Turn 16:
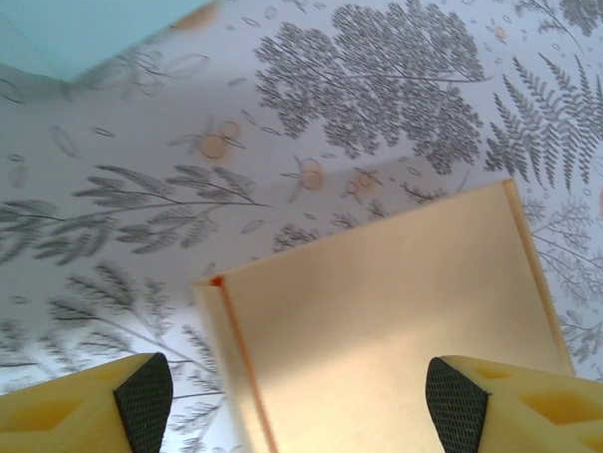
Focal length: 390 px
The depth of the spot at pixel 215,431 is 15.5 cm.
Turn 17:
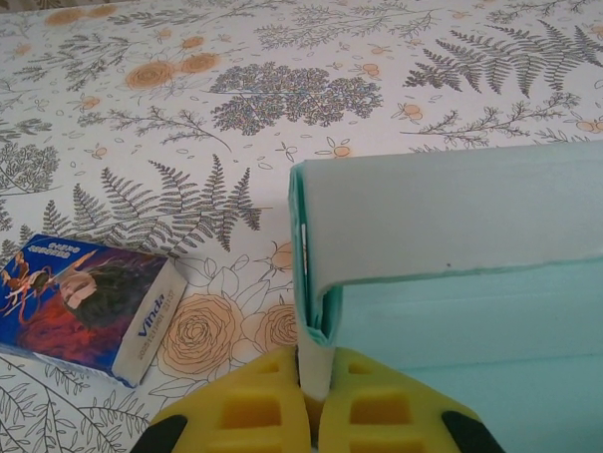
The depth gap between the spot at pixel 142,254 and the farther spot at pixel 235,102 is 11.2 cm.
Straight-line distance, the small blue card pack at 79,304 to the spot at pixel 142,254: 3.1 cm.
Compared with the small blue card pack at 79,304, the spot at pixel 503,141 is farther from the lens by 7.5 cm.
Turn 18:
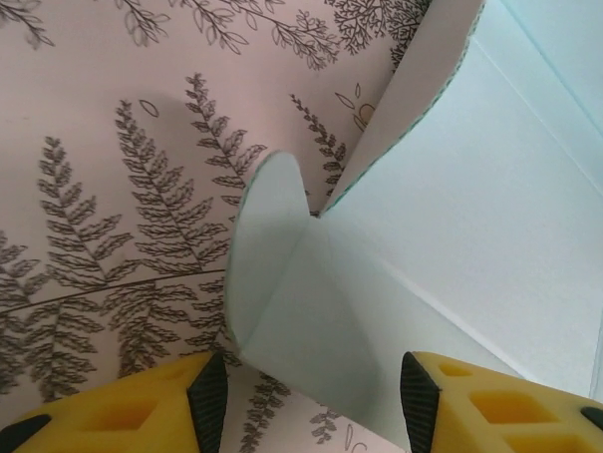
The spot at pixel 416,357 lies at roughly 8.4 cm from the camera.
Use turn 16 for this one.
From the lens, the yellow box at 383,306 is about 14.3 cm away.
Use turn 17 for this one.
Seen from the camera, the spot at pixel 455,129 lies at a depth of 24.5 cm.
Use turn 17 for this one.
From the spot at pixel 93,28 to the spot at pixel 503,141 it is 39.4 cm.
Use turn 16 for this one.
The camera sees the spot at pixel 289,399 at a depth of 12.5 cm.
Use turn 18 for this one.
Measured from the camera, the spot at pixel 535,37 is 17.0 cm away.
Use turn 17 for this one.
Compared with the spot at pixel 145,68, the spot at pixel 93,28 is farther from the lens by 5.9 cm.
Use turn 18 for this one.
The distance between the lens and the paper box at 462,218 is 13.8 cm.
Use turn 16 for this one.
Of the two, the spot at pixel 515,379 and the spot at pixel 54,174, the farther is the spot at pixel 54,174.
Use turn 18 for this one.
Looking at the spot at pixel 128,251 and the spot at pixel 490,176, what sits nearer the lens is the spot at pixel 128,251.
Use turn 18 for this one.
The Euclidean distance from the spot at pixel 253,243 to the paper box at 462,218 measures 8.2 cm.
